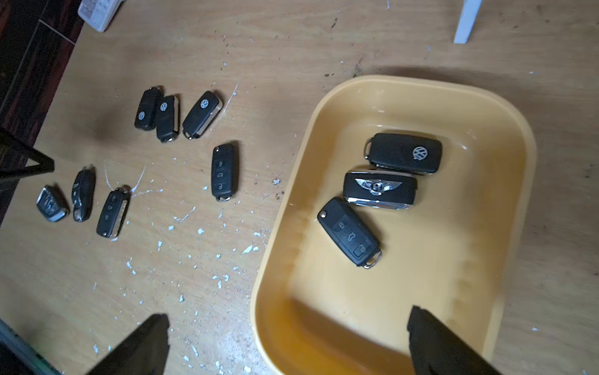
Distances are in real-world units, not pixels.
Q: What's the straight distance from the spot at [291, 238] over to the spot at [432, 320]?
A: Roughly 16.5 centimeters in a straight line.
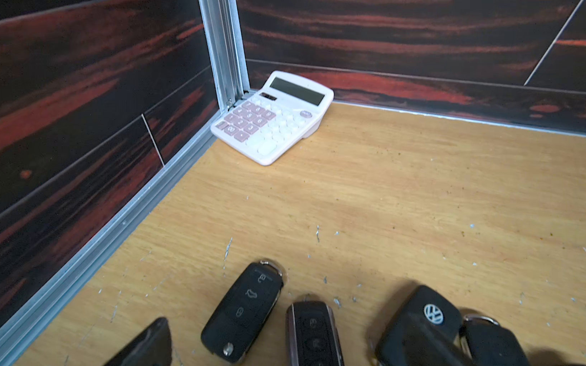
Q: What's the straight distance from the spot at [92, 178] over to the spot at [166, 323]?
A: Roughly 26.1 centimeters in a straight line.
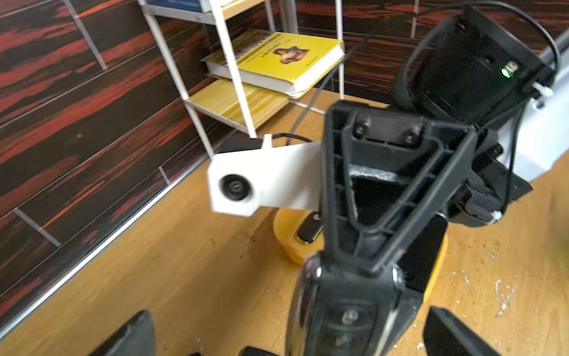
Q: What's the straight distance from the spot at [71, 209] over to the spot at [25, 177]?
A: Roughly 9.4 centimeters in a straight line.
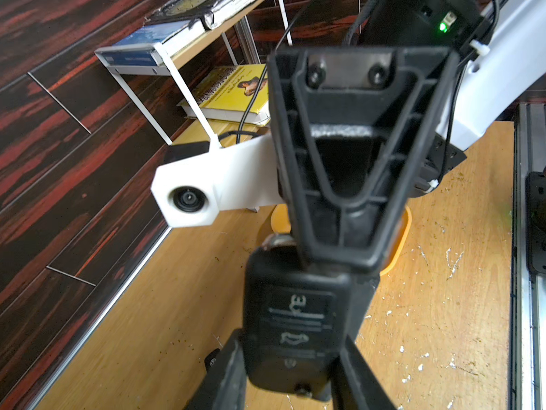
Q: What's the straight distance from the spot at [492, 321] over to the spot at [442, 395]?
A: Roughly 12.6 centimeters in a straight line.
